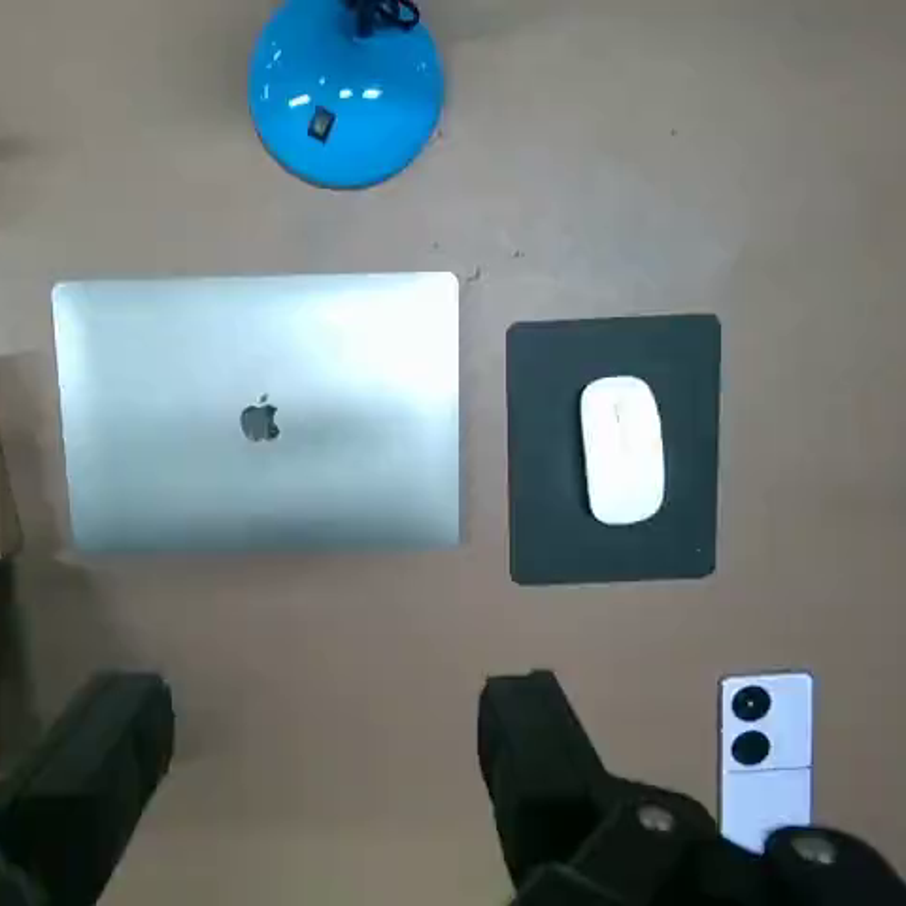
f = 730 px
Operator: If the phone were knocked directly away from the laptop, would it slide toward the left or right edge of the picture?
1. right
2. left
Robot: 1. right
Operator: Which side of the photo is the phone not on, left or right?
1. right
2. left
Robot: 2. left
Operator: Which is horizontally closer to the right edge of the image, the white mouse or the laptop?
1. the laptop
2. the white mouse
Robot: 2. the white mouse
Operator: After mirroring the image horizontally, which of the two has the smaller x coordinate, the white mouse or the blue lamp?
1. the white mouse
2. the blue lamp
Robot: 1. the white mouse
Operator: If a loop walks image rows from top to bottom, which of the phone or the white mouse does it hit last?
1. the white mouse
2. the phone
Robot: 2. the phone
